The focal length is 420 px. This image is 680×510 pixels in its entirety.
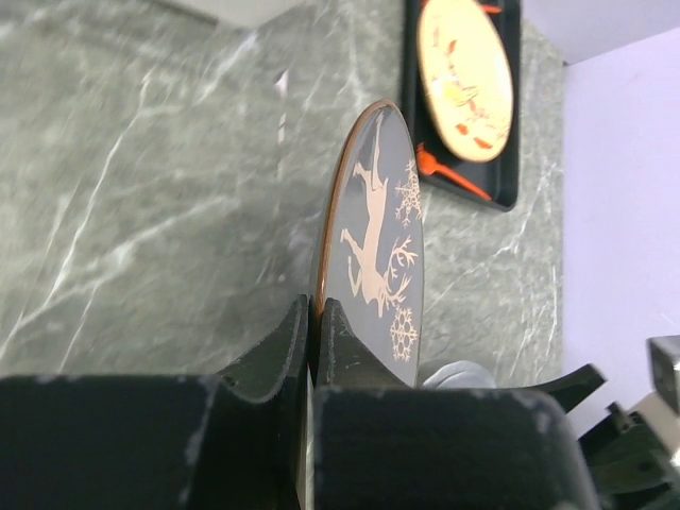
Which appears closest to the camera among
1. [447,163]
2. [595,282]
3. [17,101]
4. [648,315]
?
[17,101]

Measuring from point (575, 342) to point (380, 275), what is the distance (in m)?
0.673

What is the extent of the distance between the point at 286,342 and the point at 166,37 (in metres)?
0.275

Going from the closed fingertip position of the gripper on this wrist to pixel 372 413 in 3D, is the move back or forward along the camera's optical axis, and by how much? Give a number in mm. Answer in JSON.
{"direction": "back", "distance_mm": 117}

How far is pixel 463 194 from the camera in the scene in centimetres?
49.9

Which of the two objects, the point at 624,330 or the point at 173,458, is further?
the point at 624,330

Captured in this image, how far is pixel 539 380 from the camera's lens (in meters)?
0.659

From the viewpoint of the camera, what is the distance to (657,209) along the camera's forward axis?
2.217 ft

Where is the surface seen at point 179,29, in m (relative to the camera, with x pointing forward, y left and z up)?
(0.291, 0.113, 0.162)

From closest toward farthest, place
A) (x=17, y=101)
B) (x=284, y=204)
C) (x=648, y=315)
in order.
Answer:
(x=17, y=101) → (x=284, y=204) → (x=648, y=315)

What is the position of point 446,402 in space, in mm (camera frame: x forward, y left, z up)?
(33, -9, -11)

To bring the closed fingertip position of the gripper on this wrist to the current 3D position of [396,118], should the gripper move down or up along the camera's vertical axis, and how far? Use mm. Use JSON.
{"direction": "up", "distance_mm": 90}

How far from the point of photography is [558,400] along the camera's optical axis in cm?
32.1

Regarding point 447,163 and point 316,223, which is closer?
point 316,223

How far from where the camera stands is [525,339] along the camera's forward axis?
62.9 centimetres

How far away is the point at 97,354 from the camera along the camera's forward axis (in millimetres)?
252

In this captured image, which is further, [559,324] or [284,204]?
[559,324]

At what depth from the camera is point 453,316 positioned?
1.651ft

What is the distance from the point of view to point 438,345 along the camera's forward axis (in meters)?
0.480

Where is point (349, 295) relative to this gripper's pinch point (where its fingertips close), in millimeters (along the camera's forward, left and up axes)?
(43, -11, 0)

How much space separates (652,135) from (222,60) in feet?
2.364

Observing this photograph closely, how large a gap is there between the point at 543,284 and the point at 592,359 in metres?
0.186

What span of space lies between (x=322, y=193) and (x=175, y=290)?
154mm

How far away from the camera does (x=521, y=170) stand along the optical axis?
63.5 cm

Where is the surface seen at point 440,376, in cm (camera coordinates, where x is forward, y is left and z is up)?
(41.3, -10.1, -11.8)

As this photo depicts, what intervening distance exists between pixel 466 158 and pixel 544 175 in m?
0.289

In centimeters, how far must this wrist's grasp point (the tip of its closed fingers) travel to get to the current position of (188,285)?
17.3
